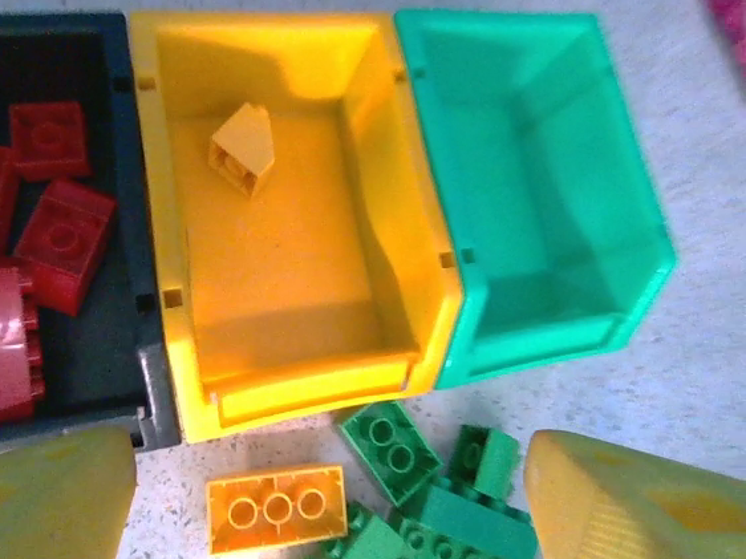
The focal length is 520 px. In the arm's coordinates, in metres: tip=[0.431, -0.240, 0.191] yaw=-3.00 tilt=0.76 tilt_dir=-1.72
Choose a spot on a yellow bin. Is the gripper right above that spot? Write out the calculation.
Yellow bin: at (296, 389)
Where the gripper would land: (243, 423)
Error right in the picture ~ 0.022 m
Error up in the picture ~ 0.015 m
Picture right, in the arm's axes = (cos(yaw), sin(yaw)) = (cos(-3.00), sin(-3.00)) = (-0.990, -0.141)
Picture up, in the arm's axes = (-sin(yaw), cos(yaw)) = (0.141, -0.990)
Move = error right * picture right + error up * picture up = 0.022 * (-0.990, -0.141) + 0.015 * (0.141, -0.990) = (-0.020, -0.018) m
New position = tip + move = (0.431, -0.240) + (-0.020, -0.018) = (0.411, -0.258) m
Distance to move = sqrt((-0.020)**2 + (-0.018)**2) = 0.027 m
Lined up (within 0.02 m)? 0.027 >= 0.02, so no
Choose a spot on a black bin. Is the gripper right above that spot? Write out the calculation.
Black bin: at (31, 32)
Where the gripper would land: (243, 423)
Error right in the picture ~ -0.096 m
Error up in the picture ~ 0.151 m
Picture right, in the arm's axes = (cos(yaw), sin(yaw)) = (cos(-3.00), sin(-3.00)) = (-0.990, -0.141)
Picture up, in the arm's axes = (-sin(yaw), cos(yaw)) = (0.141, -0.990)
Move = error right * picture right + error up * picture up = -0.096 * (-0.990, -0.141) + 0.151 * (0.141, -0.990) = (0.116, -0.136) m
New position = tip + move = (0.431, -0.240) + (0.116, -0.136) = (0.547, -0.376) m
Distance to move = sqrt(0.116**2 + (-0.136)**2) = 0.179 m
Lined up (within 0.02 m)? 0.179 >= 0.02, so no
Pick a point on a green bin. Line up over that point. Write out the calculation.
Green bin: at (534, 175)
Where the gripper would land: (243, 423)
Error right in the picture ~ 0.178 m
Error up in the picture ~ 0.147 m
Picture right, in the arm's axes = (cos(yaw), sin(yaw)) = (cos(-3.00), sin(-3.00)) = (-0.990, -0.141)
Picture up, in the arm's axes = (-sin(yaw), cos(yaw)) = (0.141, -0.990)
Move = error right * picture right + error up * picture up = 0.178 * (-0.990, -0.141) + 0.147 * (0.141, -0.990) = (-0.155, -0.171) m
New position = tip + move = (0.431, -0.240) + (-0.155, -0.171) = (0.276, -0.411) m
Distance to move = sqrt((-0.155)**2 + (-0.171)**2) = 0.231 m
Lined up already (within 0.02 m)? 0.231 >= 0.02, so no
